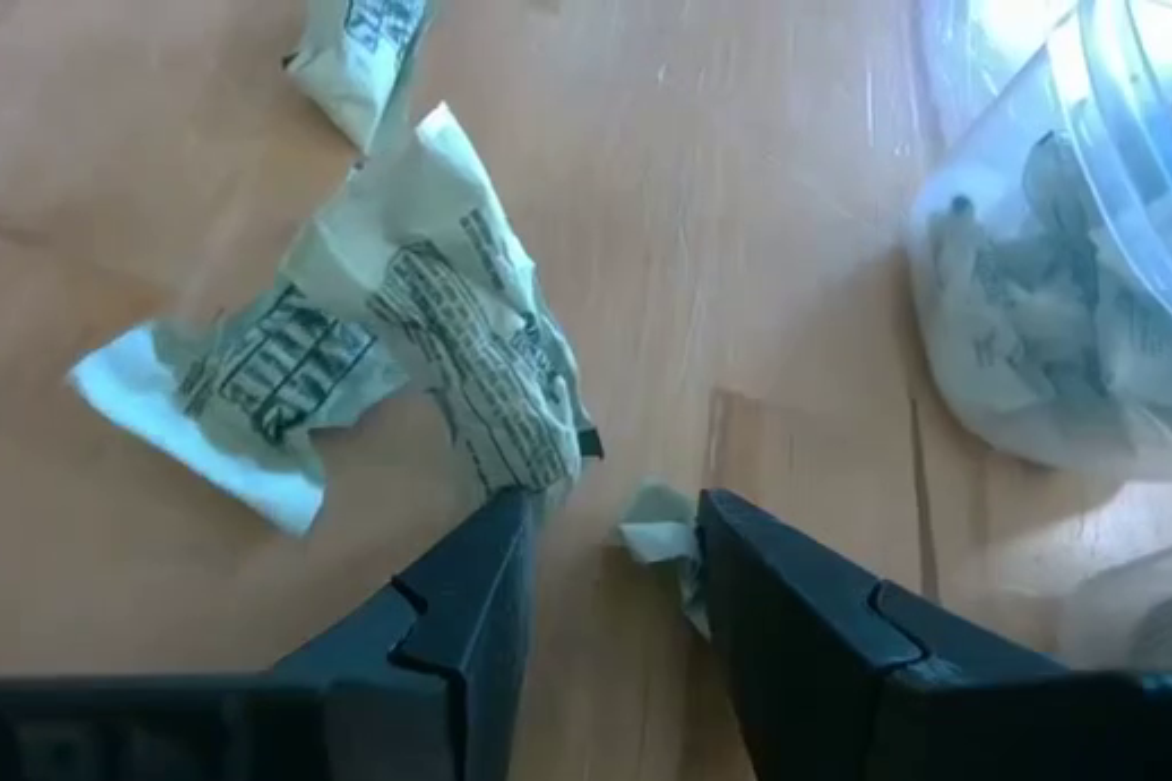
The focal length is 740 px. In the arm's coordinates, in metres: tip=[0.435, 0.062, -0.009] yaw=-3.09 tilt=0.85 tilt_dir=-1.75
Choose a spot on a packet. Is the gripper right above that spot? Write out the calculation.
Packet: at (406, 259)
Going straight down, the gripper lands at: (619, 537)
Offset right in the picture: about -0.037 m
Offset up in the picture: about 0.024 m
Picture right, in the arm's axes = (cos(yaw), sin(yaw)) = (cos(-3.09), sin(-3.09)) = (-0.999, -0.052)
Picture up, in the arm's axes = (-sin(yaw), cos(yaw)) = (0.052, -0.999)
Move = offset right * picture right + offset up * picture up = -0.037 * (-0.999, -0.052) + 0.024 * (0.052, -0.999) = (0.038, -0.022) m
New position = tip + move = (0.435, 0.062) + (0.038, -0.022) = (0.473, 0.040) m
Distance to move = sqrt(0.038^2 + (-0.022)^2) = 0.044 m
Lined up (within 0.02 m)? 0.044 >= 0.02, so no
